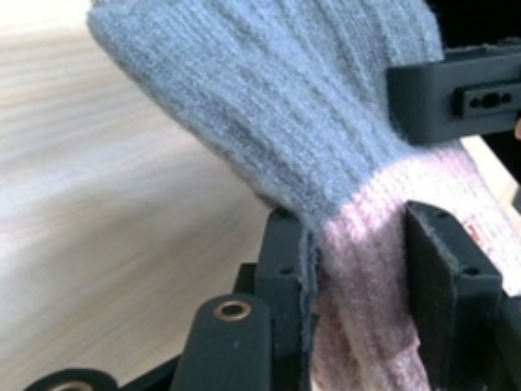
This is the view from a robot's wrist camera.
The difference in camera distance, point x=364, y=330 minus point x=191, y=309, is -4.1 inches.
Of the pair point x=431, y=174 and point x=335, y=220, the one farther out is point x=431, y=174.
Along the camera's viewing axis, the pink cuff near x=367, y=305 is 3.6 inches out.
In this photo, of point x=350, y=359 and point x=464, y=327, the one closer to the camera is point x=464, y=327.
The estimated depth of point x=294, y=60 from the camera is 4.1 inches.
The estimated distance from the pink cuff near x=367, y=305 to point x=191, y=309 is 4.7 inches.
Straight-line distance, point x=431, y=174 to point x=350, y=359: 2.3 inches.
